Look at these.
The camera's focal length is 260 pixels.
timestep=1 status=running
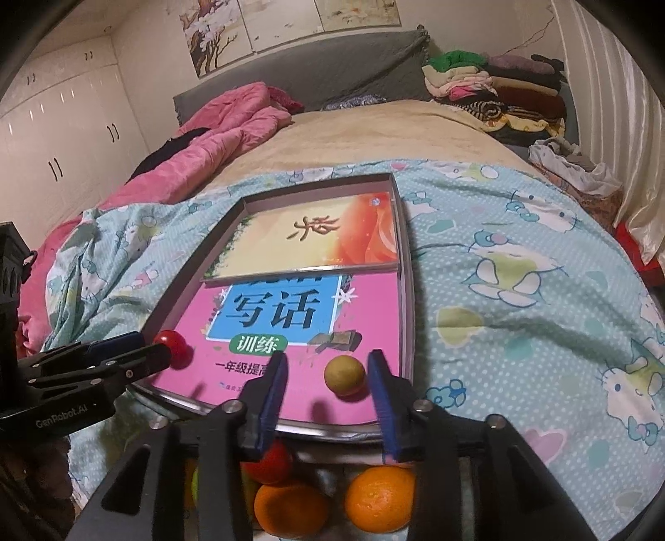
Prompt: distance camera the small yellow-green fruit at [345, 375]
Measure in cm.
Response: 13 cm

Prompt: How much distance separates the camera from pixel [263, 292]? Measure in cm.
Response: 23 cm

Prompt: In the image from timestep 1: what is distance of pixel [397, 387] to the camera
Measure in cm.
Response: 9 cm

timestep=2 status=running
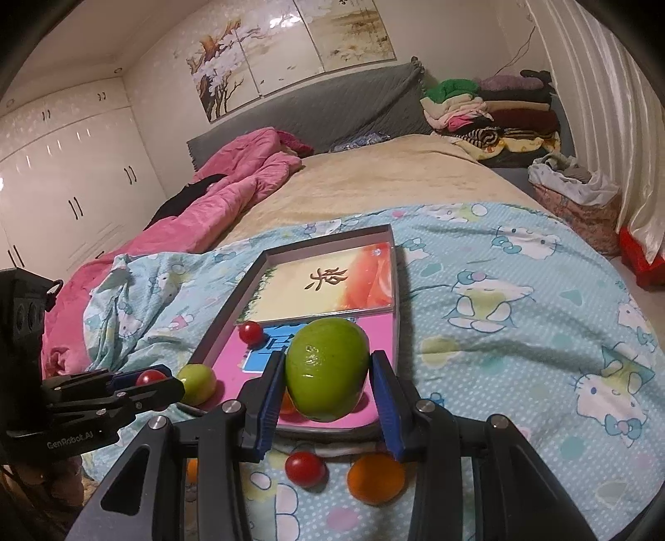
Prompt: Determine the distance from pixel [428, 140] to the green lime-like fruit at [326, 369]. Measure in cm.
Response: 146 cm

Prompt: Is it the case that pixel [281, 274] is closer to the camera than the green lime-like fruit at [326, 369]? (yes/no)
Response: no

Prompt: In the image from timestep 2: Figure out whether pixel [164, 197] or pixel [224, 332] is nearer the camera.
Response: pixel [224, 332]

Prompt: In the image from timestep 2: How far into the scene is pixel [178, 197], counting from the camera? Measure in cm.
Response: 134 cm

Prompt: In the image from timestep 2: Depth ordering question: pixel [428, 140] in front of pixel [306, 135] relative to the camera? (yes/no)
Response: yes

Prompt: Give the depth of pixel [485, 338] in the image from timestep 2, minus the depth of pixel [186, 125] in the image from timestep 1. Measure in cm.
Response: -120 cm

